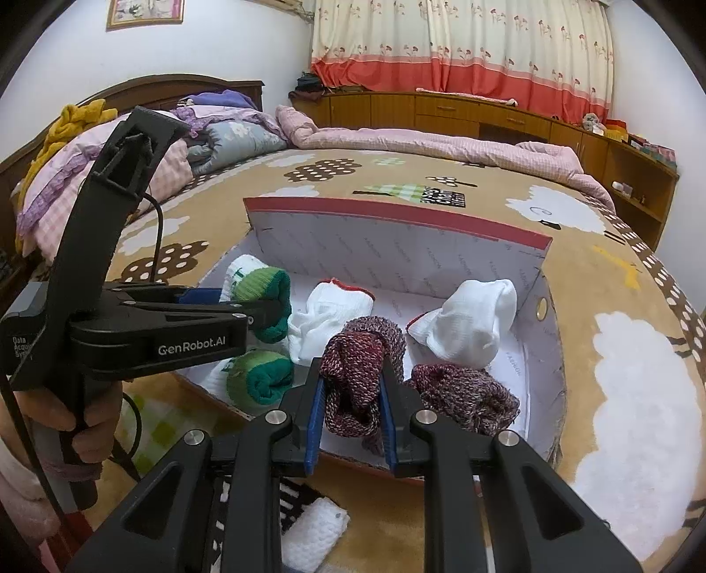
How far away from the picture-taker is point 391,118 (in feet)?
6.264

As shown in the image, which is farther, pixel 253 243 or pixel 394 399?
pixel 253 243

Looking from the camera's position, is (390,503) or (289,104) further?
(289,104)

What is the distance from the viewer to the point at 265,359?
0.552 feet

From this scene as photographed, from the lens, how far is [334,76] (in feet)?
6.351

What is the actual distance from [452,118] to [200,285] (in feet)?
7.421

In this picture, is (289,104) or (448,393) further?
(289,104)

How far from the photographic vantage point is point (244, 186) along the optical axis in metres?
0.685

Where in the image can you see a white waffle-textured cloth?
(313, 533)

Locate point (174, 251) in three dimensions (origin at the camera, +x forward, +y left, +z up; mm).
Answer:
(400, 316, 78)

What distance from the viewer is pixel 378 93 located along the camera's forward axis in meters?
1.803

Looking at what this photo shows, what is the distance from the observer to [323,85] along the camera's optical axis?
6.317ft

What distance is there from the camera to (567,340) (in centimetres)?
20.3

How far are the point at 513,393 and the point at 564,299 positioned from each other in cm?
16.9

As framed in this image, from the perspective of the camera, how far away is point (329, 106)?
200.5 cm

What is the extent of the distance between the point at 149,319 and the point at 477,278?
0.737 feet

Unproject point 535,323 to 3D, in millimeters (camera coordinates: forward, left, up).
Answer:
(178, -143, -21)

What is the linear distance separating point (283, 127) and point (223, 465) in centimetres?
140.7
